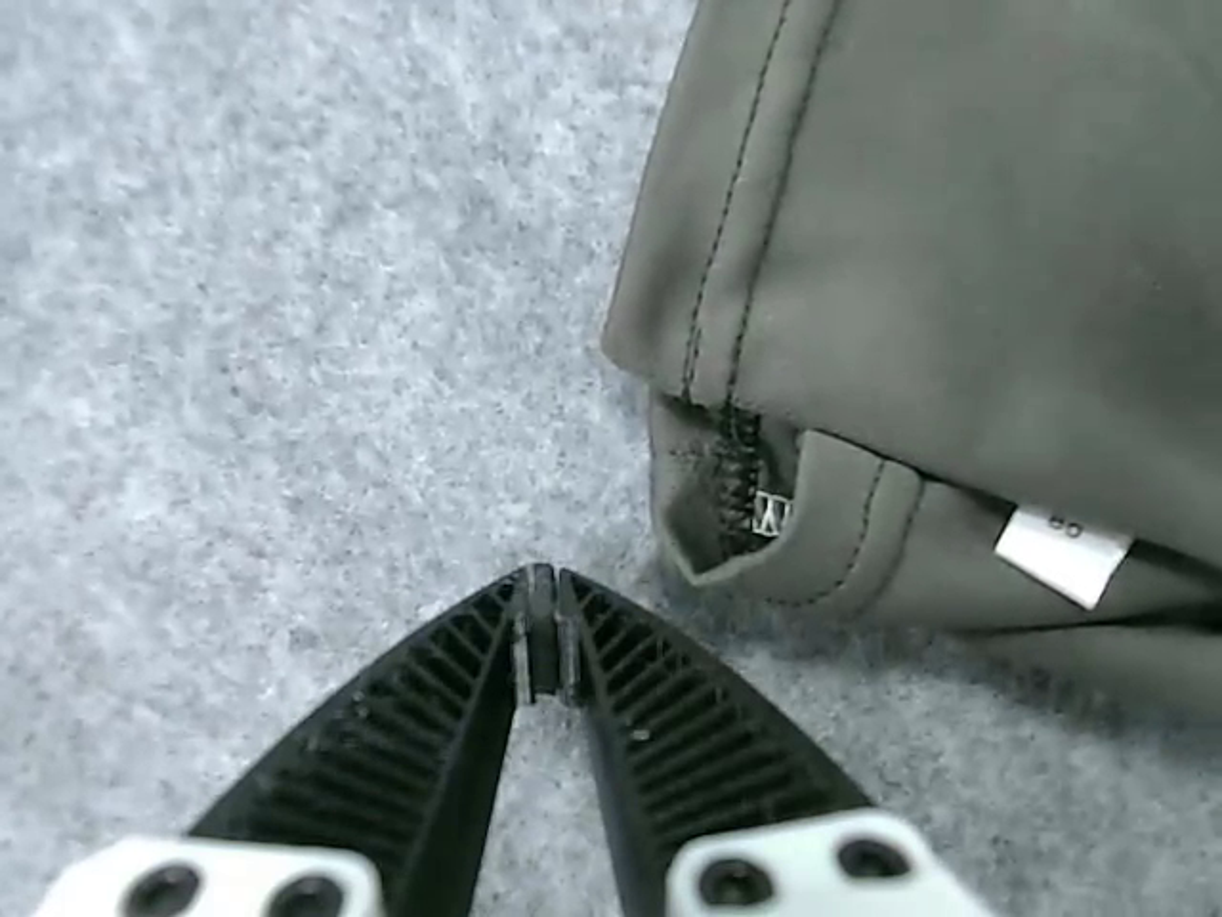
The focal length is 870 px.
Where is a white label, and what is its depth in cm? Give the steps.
Position in the image: (1064, 551)
Endpoints: (1012, 516), (1112, 576)
Size in the image = √((1112 − 1012)² + (576 − 516)²) = 117 px
Real size ≈ 1.5 cm
Distance from the camera = focal length × real size / size in the image = 870 × 1.5 / 117 = 11.2 cm
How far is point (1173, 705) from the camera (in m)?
0.124
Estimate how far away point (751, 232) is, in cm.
11.7
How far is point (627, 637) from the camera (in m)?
0.109
